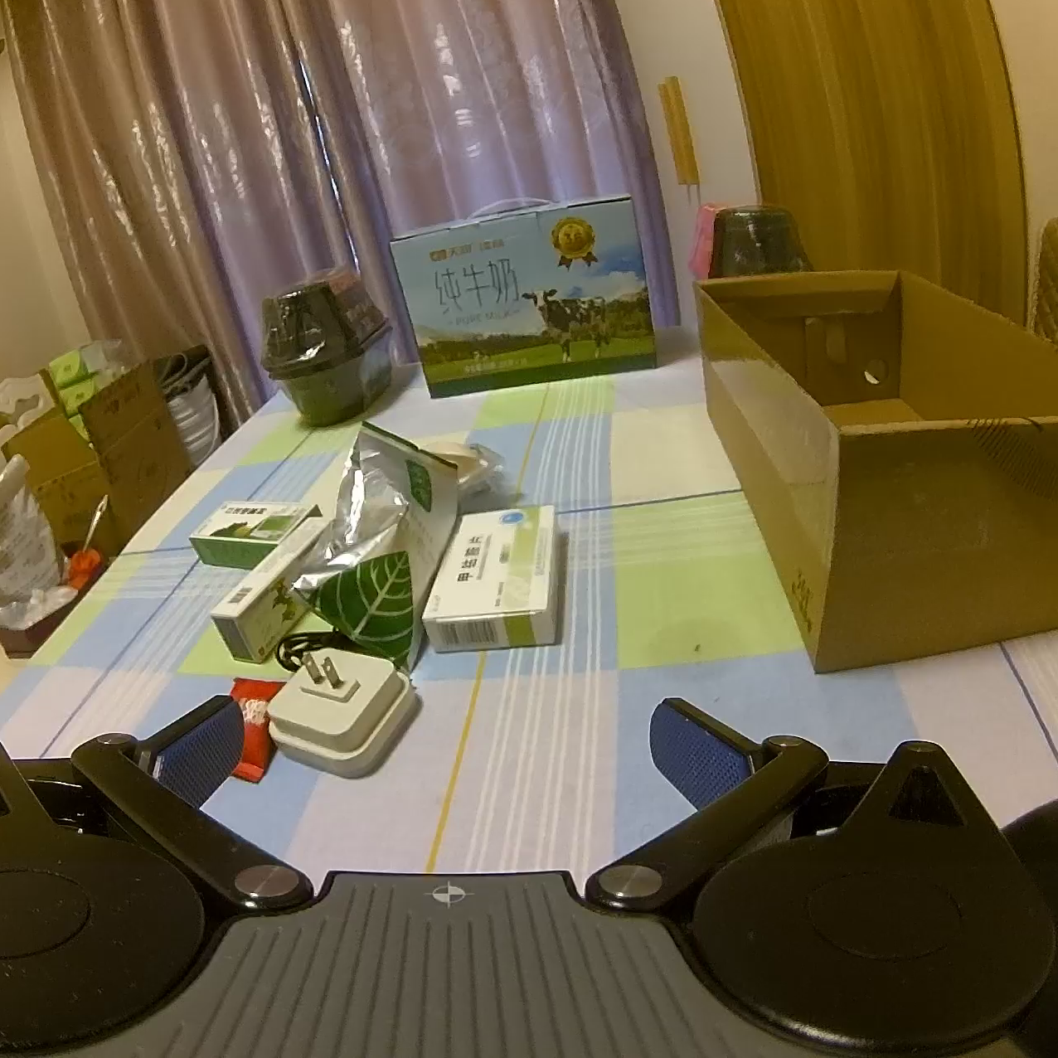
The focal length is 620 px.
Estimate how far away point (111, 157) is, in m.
1.429
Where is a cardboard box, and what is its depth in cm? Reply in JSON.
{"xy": [525, 296], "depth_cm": 63.8}
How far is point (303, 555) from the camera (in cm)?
42.7
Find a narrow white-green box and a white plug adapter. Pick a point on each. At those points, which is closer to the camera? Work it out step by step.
Narrow white-green box: at (492, 592), depth ~ 35.4 cm
White plug adapter: at (346, 707), depth ~ 29.4 cm
Comparison: 29.4 < 35.4
Closer to the camera: white plug adapter
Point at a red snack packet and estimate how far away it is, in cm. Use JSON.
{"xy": [258, 704], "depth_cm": 31.9}
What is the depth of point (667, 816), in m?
0.230
